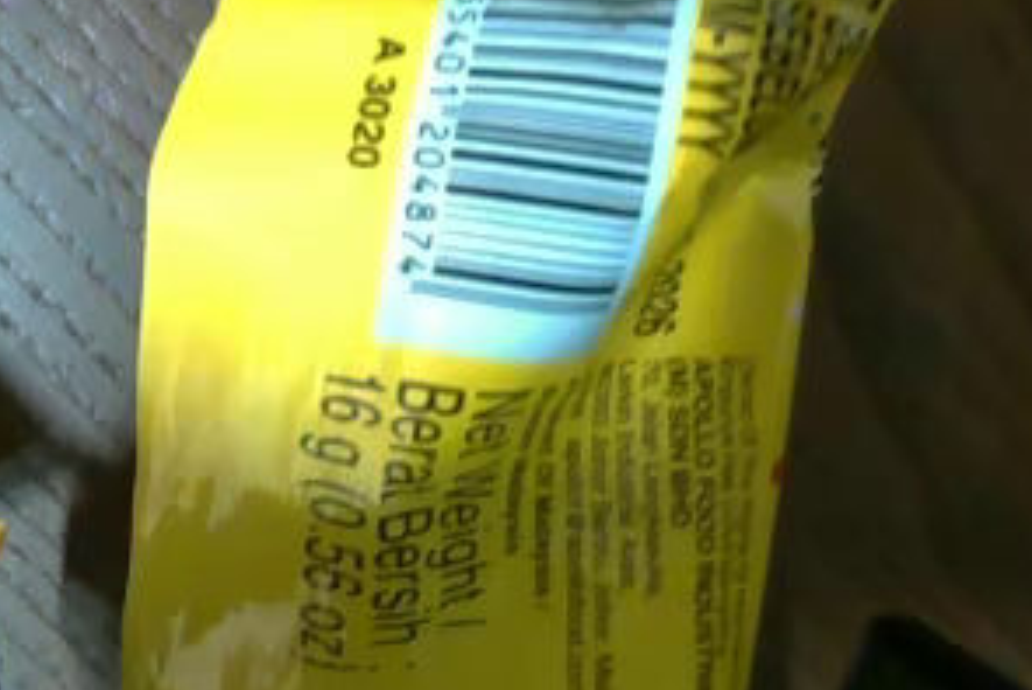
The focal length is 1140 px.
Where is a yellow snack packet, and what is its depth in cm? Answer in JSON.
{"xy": [491, 155], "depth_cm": 7.3}
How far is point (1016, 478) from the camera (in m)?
0.117
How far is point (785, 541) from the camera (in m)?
0.116
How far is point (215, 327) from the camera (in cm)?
8.0
